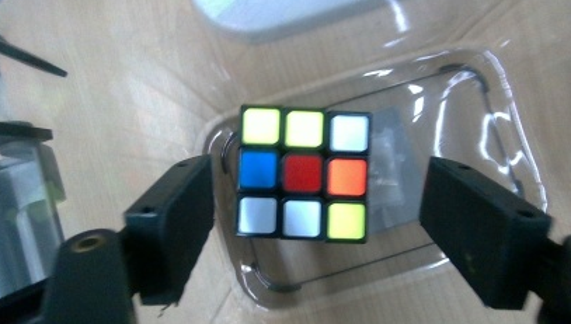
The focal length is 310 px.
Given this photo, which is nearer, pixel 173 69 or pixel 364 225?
pixel 364 225

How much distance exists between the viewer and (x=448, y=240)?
0.091 metres

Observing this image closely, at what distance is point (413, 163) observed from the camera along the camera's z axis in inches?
7.46

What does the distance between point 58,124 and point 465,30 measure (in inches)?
10.50

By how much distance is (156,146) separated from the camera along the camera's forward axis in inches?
7.59

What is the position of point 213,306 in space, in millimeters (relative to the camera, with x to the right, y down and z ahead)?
(-45, 90, 189)

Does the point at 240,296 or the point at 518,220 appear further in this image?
the point at 240,296

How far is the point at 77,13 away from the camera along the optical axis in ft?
0.646

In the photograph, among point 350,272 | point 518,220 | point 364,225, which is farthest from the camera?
point 350,272

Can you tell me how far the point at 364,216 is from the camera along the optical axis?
12.7cm

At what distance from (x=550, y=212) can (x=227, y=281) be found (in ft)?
0.673

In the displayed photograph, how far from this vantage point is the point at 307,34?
19.3cm

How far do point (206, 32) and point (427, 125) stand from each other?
0.496 feet

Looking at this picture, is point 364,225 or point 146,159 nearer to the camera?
point 364,225

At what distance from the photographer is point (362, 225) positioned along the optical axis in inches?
5.01

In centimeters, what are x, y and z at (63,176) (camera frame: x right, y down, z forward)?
(-14.1, 0.9, 19.3)

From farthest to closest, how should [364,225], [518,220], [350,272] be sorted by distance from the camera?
[350,272]
[364,225]
[518,220]

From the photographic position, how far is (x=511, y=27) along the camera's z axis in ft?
0.626

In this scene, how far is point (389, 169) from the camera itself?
19.0 cm

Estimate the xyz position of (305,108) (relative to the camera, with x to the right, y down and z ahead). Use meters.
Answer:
(0.008, -0.023, 0.130)

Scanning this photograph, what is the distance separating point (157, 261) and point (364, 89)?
0.160 m

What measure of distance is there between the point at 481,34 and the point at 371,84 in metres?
0.078
